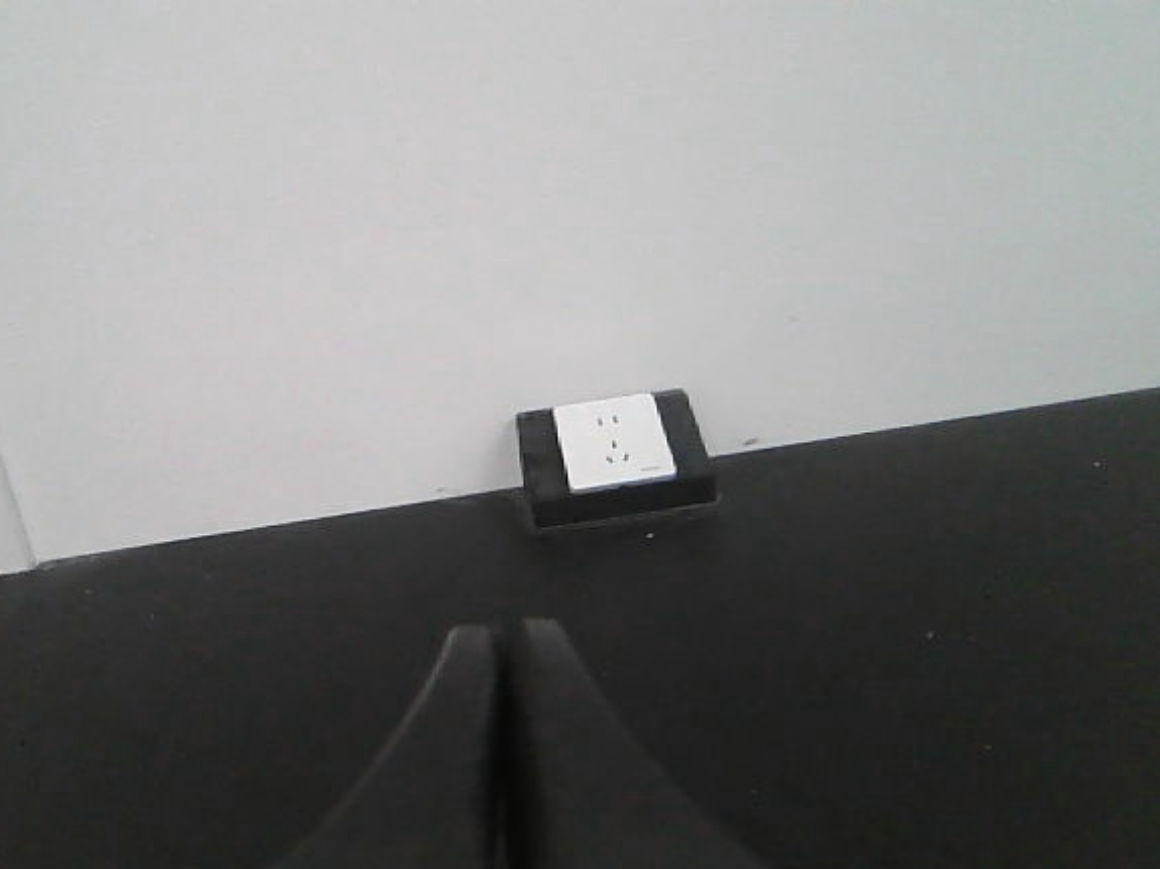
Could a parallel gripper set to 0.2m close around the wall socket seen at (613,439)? yes
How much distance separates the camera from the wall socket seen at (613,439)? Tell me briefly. Close to 0.797m.
